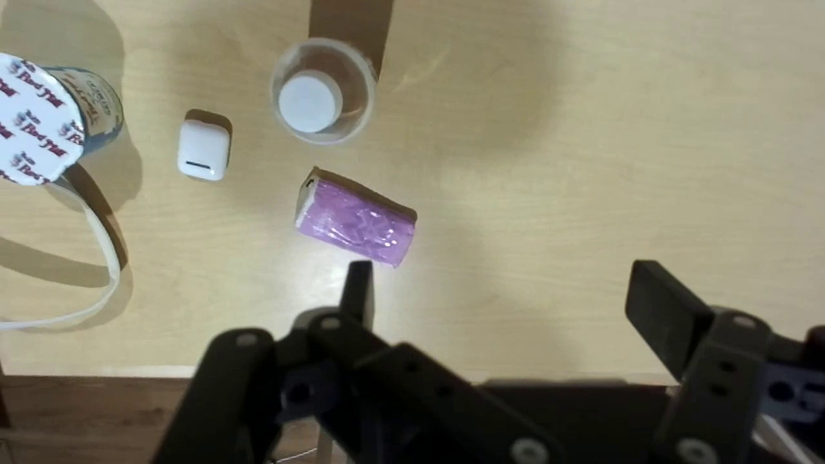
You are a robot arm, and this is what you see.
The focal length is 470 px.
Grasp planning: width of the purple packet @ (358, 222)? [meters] 0.066 m
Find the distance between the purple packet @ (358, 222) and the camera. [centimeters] 47.2 cm
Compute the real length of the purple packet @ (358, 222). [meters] 0.122 m
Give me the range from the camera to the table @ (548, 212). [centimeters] 50.2 cm
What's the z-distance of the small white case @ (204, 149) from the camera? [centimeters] 43.8 cm
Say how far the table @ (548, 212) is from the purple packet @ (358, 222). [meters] 0.201 m
